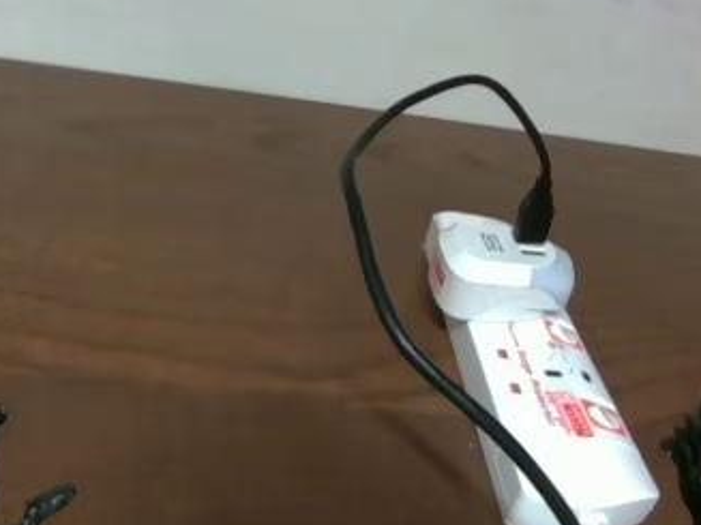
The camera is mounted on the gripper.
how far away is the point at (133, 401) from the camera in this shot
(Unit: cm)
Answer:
about 30.5 cm
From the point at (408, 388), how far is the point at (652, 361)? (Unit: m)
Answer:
about 0.154 m
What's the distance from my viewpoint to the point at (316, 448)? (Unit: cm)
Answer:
about 30.3 cm
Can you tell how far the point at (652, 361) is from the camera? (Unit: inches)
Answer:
about 15.8 in
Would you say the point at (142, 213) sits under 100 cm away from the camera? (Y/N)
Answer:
Y
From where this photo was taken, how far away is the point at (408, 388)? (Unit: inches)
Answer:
about 13.5 in
